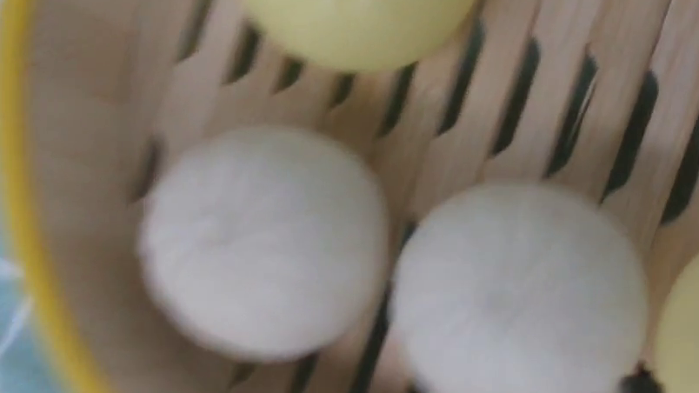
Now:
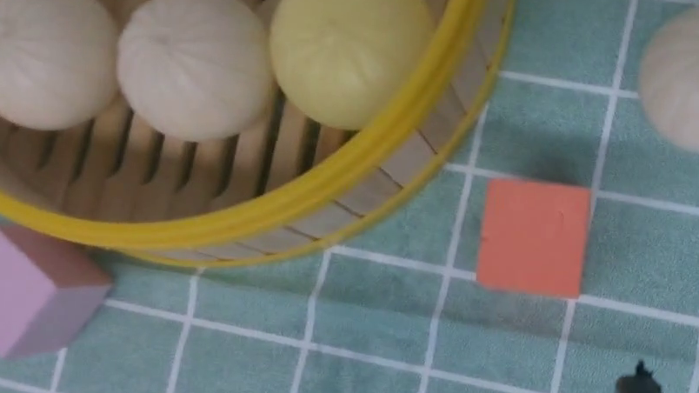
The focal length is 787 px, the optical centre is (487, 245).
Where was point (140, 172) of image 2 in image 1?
out of view
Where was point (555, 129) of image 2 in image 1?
out of view
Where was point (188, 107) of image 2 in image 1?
out of view
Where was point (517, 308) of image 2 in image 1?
out of view
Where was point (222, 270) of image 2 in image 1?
out of view
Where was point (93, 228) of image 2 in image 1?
out of view
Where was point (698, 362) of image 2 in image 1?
out of view
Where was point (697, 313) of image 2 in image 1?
out of view
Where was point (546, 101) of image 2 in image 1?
out of view
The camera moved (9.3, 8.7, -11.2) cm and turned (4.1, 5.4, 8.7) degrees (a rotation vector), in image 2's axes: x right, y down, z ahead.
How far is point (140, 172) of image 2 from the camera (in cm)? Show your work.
Same point in image 1: out of view, so can't triangulate
Depth ≈ 28.7 cm
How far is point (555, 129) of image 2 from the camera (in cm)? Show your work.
Same point in image 1: out of view, so can't triangulate
Depth ≈ 29.8 cm
